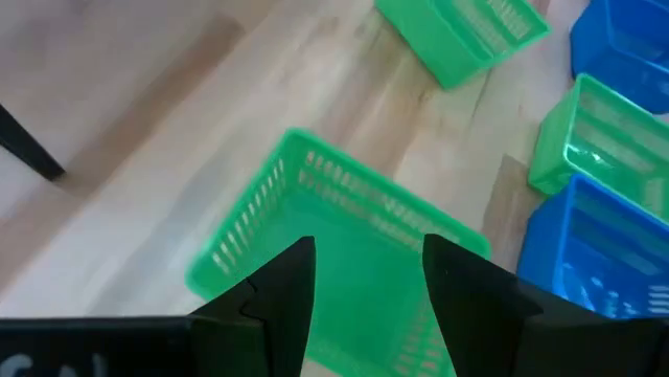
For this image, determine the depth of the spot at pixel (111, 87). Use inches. About 10.0 in.
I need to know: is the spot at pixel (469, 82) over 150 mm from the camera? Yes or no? yes
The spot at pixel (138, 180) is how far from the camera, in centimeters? It's about 23.5 cm away.
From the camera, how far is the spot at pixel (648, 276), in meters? 0.305 m or so.
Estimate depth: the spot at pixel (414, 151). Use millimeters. Roughly 304 mm from the viewpoint.
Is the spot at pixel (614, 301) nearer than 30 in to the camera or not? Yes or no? yes
